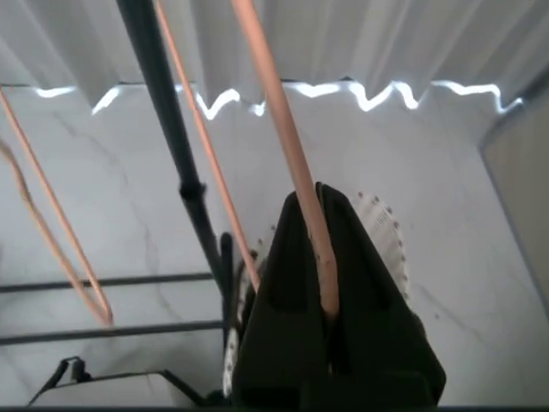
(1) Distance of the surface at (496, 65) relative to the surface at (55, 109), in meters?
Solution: Roughly 1.613 m.
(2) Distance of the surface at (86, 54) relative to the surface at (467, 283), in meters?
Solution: Roughly 1.406 m.
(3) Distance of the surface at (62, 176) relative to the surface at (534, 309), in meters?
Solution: Roughly 1.586 m.
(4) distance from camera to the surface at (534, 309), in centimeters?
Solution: About 113.9 cm.
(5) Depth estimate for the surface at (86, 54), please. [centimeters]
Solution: I'd estimate 115.9 cm.
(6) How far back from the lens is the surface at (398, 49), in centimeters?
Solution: It's roughly 121.5 cm from the lens.
